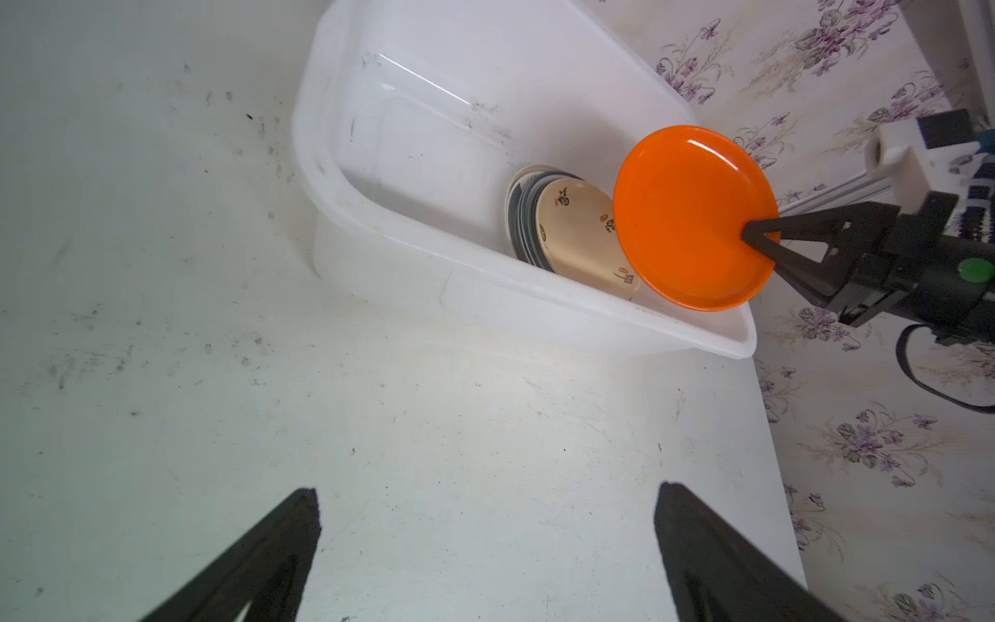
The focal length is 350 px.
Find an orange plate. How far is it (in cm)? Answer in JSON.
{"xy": [692, 188], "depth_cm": 31.8}
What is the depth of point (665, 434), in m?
0.46
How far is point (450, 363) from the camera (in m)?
0.32
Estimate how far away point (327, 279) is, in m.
0.27
